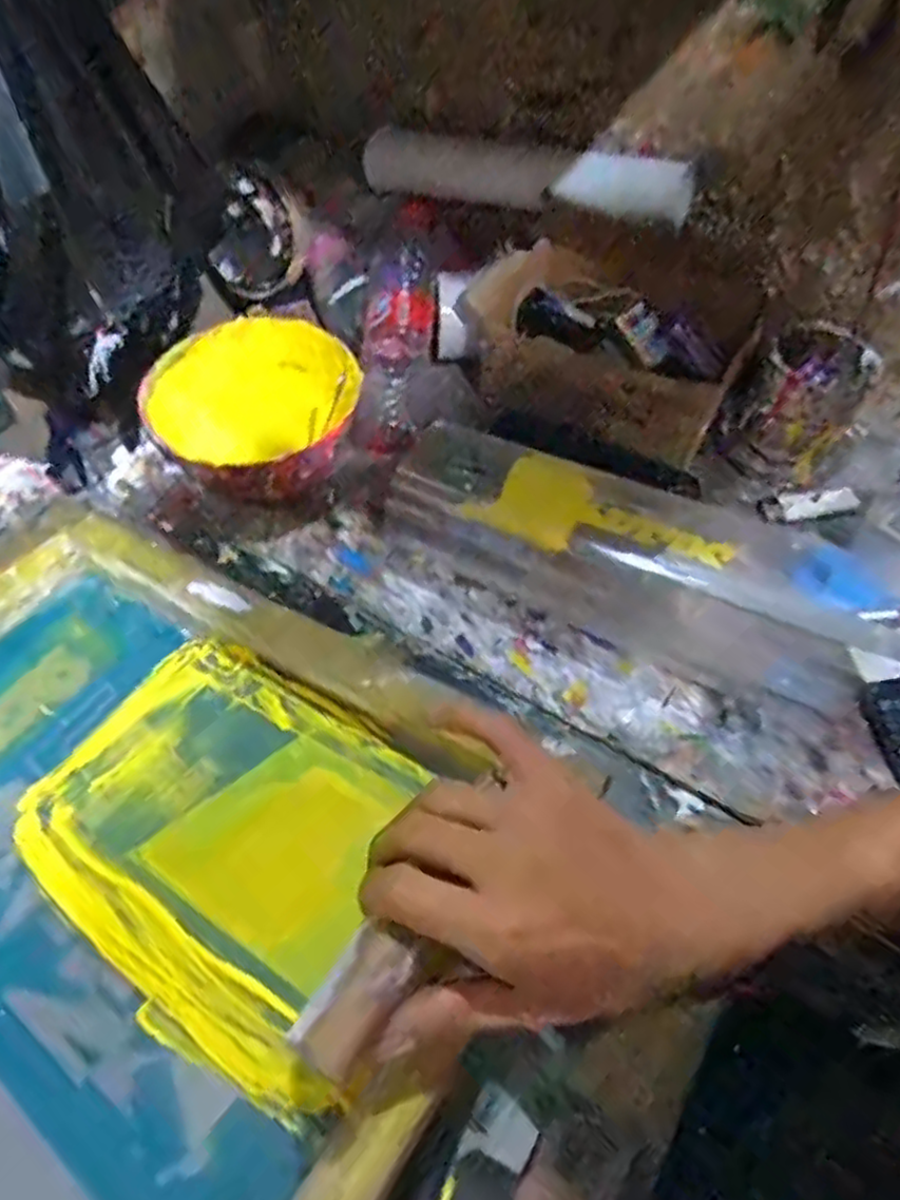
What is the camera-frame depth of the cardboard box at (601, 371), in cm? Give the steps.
Opposite edges: (469, 288), (734, 375)
Actual size across the line of sight ≈ 23.9 cm
Size in pixels = √((734 - 469)² + (375 - 288)²) = 279 px
Focal length ≈ 740 px
Distance from the camera = focal length × actual size / size in pixels = 740 × 23.9 / 279 = 63.4 cm
